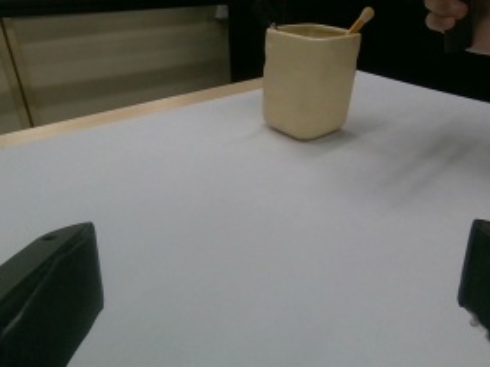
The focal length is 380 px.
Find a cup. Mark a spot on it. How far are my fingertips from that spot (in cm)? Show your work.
Where the fingertips would meet: at (275, 236), depth ≈ 11.4 cm
Cup: at (311, 50), depth ≈ 37.6 cm
Ahead = object depth − fingertip depth = 37.6 − 11.4 = 26.2 cm
Right of the fingertips ≈ 5.8 cm
Down from the fingertips ≈ -16.7 cm
Total distance = √(ahead² + right² + down²) = √(26.2² + 5.8² + (-16.7)²) = 31.6 cm
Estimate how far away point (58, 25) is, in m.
1.338
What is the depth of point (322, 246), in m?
0.279
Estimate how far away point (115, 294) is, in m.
0.234
